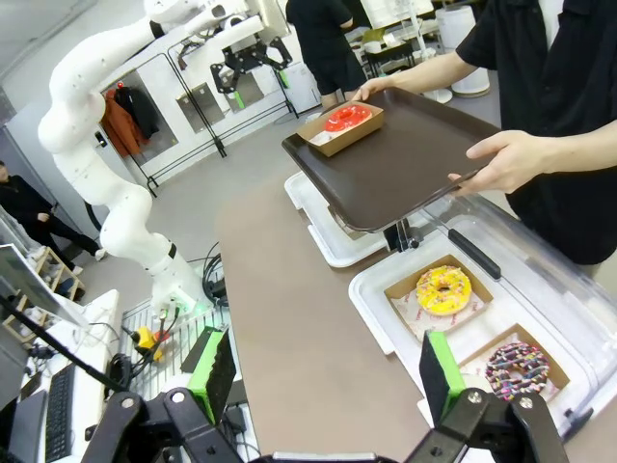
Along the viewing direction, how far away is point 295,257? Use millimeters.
812 mm
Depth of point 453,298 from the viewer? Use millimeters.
534 mm
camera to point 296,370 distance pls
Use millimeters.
587 mm
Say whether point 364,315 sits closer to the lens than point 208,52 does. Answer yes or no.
yes
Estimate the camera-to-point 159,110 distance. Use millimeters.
3635 mm
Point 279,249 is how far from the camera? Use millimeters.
857 mm
